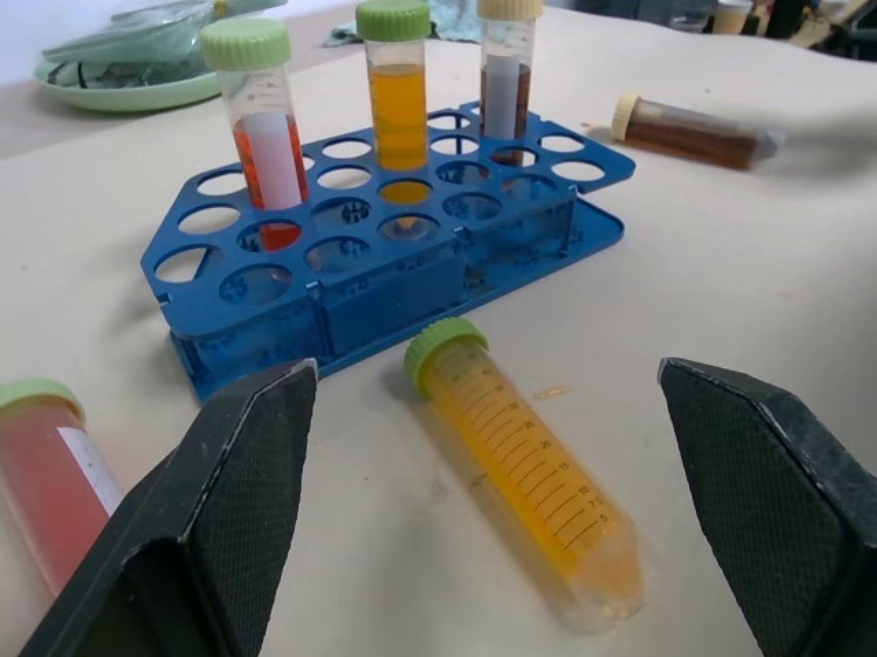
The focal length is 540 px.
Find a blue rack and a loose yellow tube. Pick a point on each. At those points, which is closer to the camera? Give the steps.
Blue rack: pixel (399, 262), depth: about 21.7 cm
Loose yellow tube: pixel (528, 467), depth: about 16.5 cm
Compare the depths: 16.5 < 21.7
Closer to the camera: loose yellow tube
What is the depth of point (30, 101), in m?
0.499
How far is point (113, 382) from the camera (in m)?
0.224
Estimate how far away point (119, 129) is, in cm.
44.6
